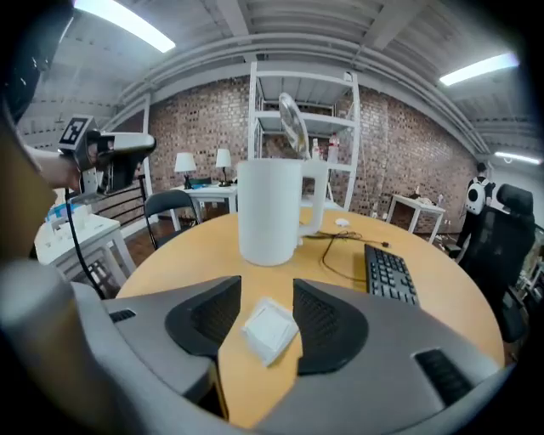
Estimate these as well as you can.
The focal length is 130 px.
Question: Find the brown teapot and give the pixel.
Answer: I can't find the brown teapot in this picture.

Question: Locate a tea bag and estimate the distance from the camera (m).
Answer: 269,329, 0.15 metres

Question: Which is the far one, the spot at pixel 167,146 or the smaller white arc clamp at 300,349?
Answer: I can't see the smaller white arc clamp here.

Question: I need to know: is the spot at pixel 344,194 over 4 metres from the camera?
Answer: no

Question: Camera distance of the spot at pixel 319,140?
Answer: It's 1.45 metres away.

